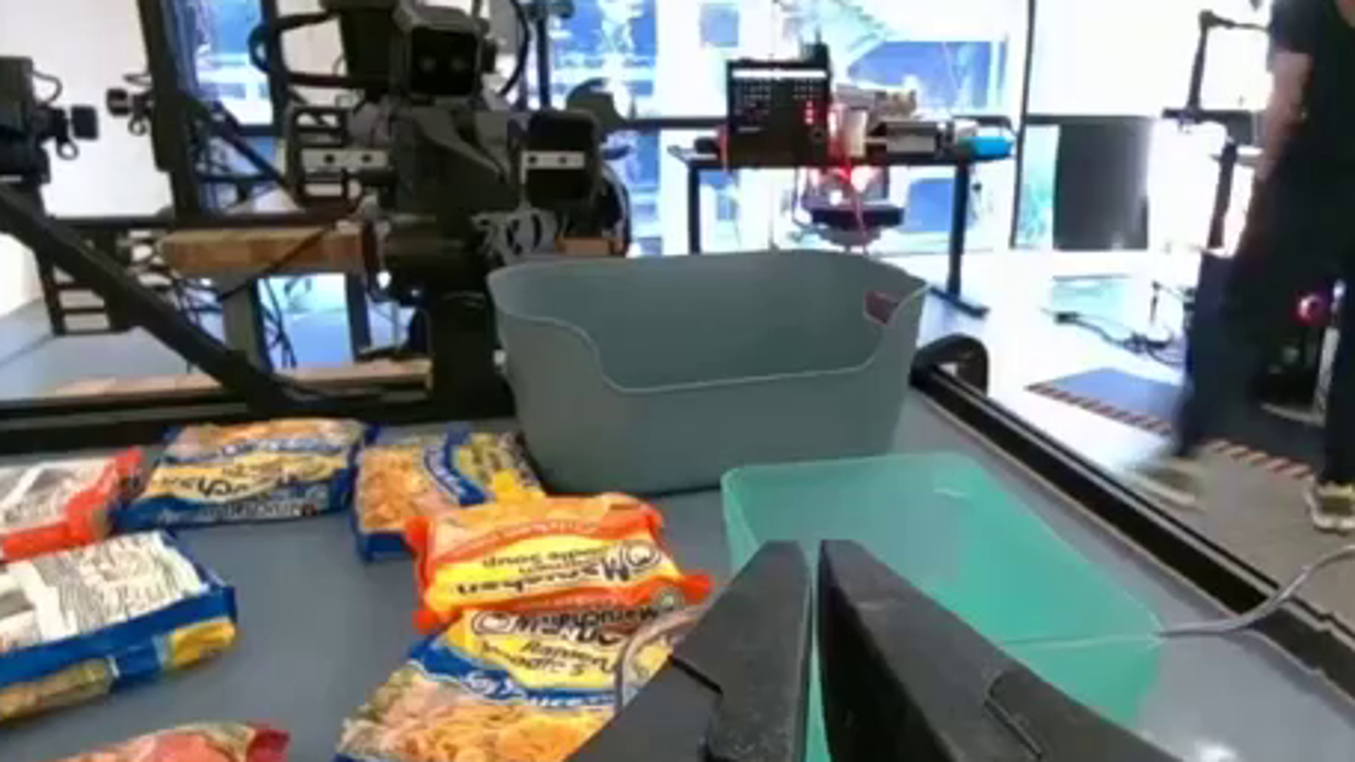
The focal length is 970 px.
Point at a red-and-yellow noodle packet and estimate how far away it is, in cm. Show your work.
Pixel: (561, 552)
Edge pixels: (419, 571), (661, 551)
Apparent size = √((661 − 419)² + (571 − 551)²) = 243 px
Actual size ≈ 11.0 cm
Distance = focal length × actual size / apparent size = 970 × 11.0 / 243 = 43.9 cm
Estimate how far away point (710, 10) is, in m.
3.682
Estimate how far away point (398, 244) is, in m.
0.666
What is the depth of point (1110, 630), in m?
0.342
